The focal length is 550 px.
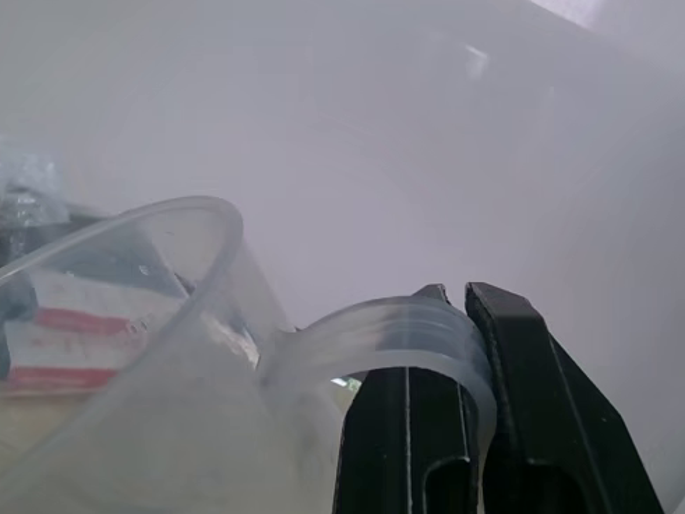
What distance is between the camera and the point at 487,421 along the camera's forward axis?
0.213 ft

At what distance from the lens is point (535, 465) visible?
57mm

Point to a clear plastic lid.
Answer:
[96,393]

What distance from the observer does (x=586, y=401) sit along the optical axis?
65 mm

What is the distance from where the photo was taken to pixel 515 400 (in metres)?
0.063

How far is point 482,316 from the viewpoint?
3.02 inches

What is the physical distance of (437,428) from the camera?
0.062 metres

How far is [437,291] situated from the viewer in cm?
9.6
